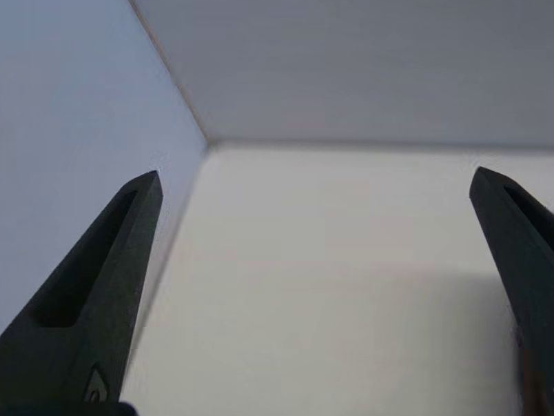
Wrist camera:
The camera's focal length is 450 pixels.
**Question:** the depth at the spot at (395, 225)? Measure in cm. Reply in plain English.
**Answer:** The spot at (395, 225) has a depth from the camera of 43.5cm.

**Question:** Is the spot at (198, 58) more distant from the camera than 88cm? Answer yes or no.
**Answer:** no

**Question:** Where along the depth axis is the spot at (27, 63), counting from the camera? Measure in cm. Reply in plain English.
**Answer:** From the viewpoint of this photo, the spot at (27, 63) is 31.5cm away.

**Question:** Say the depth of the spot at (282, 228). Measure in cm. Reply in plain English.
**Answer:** From the lens, the spot at (282, 228) is about 46.4cm away.

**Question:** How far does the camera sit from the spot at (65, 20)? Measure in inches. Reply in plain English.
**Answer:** The estimated depth of the spot at (65, 20) from the camera is 13.3in.

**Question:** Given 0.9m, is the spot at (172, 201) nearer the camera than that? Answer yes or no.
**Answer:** yes

